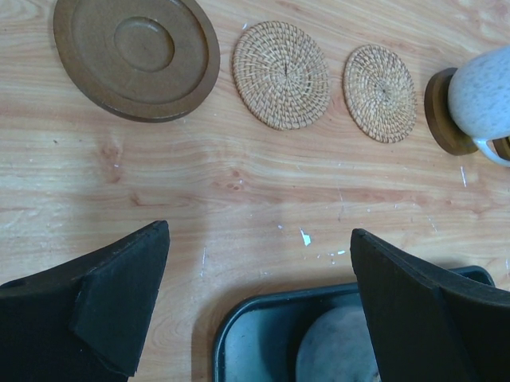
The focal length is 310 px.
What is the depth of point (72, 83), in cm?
20.2
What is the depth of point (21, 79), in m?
0.190
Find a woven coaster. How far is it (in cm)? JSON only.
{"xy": [279, 64], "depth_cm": 27.1}
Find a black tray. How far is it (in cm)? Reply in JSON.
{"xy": [259, 336], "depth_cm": 24.3}
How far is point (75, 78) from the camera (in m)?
0.195
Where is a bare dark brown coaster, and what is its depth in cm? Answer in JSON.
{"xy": [142, 59], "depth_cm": 21.8}
